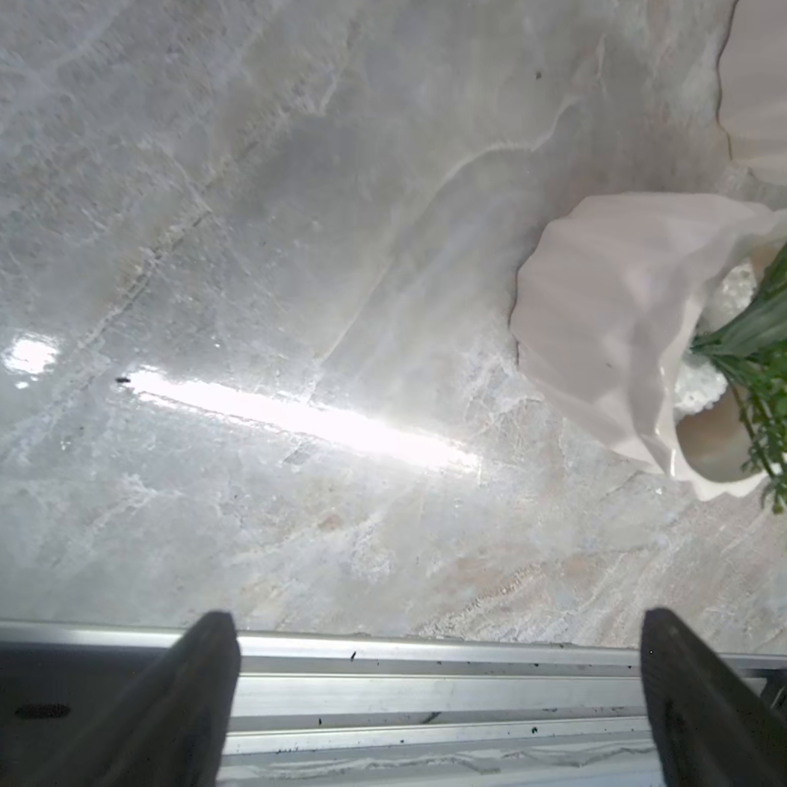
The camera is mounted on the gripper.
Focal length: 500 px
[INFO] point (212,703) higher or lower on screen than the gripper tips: Lower.
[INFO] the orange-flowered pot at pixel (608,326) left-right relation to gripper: Right.
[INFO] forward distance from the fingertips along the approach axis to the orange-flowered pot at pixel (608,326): 8 cm.
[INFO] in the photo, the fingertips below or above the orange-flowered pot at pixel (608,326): Below.
